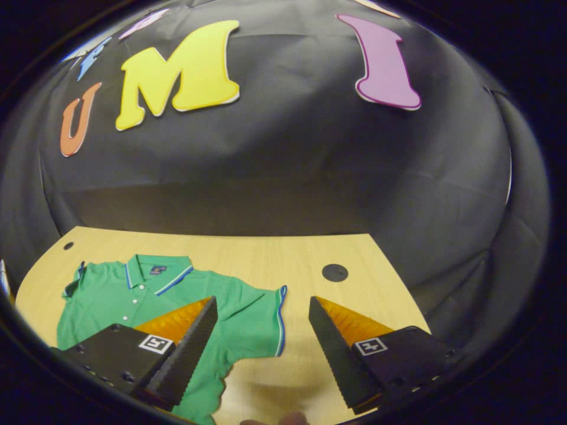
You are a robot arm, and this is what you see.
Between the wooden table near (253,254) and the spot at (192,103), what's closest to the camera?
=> spot at (192,103)
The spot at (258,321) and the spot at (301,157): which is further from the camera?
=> spot at (301,157)
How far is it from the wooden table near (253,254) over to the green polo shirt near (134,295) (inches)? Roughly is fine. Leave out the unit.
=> 11
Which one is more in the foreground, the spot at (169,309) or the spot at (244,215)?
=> spot at (169,309)
